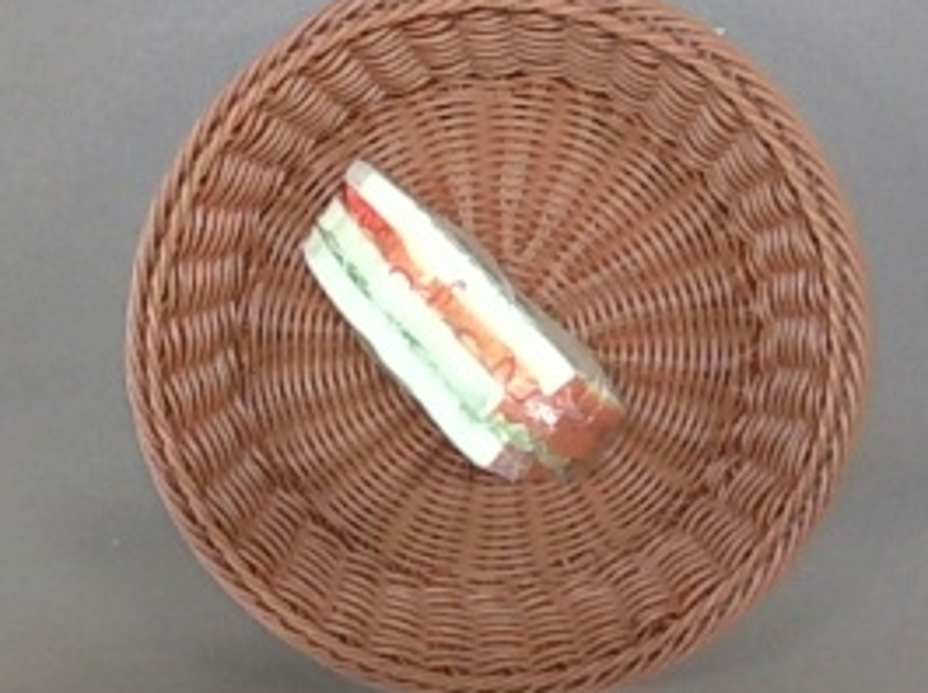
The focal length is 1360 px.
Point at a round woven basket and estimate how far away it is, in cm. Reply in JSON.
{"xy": [649, 190], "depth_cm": 56.2}
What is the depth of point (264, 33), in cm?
56.8
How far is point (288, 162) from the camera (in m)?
0.56
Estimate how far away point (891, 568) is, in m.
0.61
